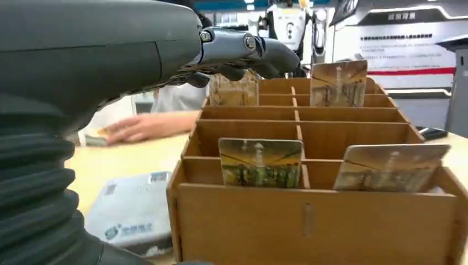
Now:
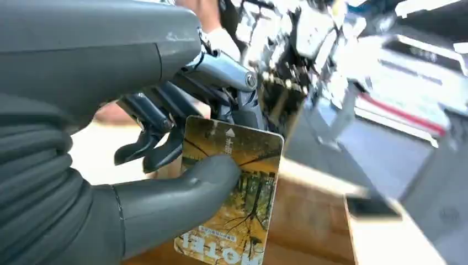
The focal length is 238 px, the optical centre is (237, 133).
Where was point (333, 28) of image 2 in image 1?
[308, 19]
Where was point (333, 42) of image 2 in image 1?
[311, 30]
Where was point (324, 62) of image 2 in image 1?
[310, 49]
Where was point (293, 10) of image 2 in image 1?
[265, 15]
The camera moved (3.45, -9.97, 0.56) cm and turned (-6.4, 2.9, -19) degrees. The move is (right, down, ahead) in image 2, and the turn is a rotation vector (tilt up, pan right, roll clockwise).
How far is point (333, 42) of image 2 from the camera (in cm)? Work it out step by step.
Match in image 1: (311, 30)
Lens distortion: small
With the camera's turn undone = (311, 30) rotated by (6.4, -2.9, 19) degrees = (336, 29)
Shift in y = 29 - 42 = -13 px
Pixels from centre = 29 - 133 = -104 px
Depth = (focal length × move down - pixels from centre × move ahead) / shift = (238 × (-9.97) - (-104) × 0.56) / (-13) = (-2372.86 - (-58.24)) / (-13) = -2314.62 / (-13) = 178.0 cm
